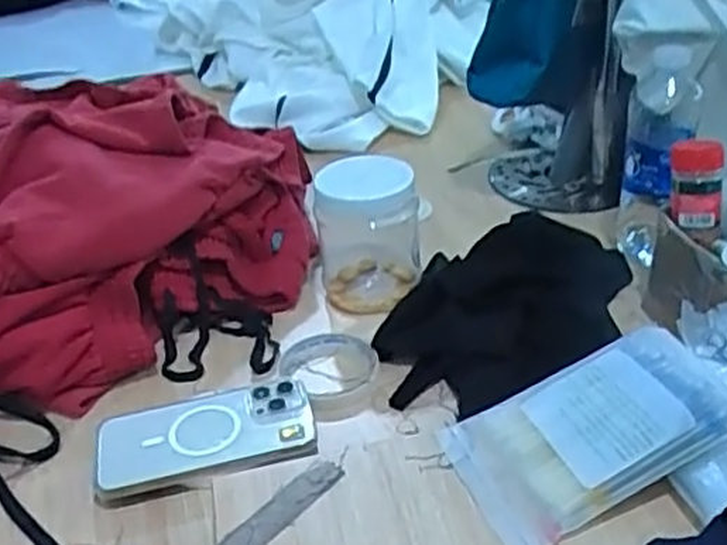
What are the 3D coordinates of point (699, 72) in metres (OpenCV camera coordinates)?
(0.310, -0.184, 0.745)

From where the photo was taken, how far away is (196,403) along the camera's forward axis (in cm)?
65.0

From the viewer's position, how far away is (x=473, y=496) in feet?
1.708

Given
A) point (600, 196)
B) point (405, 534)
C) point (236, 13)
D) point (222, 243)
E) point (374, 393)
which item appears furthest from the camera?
point (236, 13)

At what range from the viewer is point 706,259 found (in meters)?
0.625

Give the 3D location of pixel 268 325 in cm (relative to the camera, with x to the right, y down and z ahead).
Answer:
(-8.7, 4.9, 75.4)

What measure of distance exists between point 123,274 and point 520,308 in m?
0.347

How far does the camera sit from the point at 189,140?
78.3 cm

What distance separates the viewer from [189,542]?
56.5 cm

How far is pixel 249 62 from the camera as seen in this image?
1288 millimetres

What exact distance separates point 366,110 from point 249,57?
272mm

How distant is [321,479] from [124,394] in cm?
23.3

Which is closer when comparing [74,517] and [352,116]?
[74,517]

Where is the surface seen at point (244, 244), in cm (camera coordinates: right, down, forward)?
(-11.4, -2.6, 78.6)

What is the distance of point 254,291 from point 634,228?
37.7 centimetres

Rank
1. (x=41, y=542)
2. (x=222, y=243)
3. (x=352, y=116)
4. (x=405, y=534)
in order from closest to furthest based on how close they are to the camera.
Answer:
(x=405, y=534), (x=41, y=542), (x=222, y=243), (x=352, y=116)

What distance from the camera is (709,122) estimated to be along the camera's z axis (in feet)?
2.588

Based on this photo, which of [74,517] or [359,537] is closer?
[359,537]

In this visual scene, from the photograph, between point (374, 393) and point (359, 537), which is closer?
point (359, 537)

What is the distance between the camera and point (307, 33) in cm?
120.8

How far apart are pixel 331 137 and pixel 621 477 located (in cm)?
69.9

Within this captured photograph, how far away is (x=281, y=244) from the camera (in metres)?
0.798

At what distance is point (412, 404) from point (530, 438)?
140mm
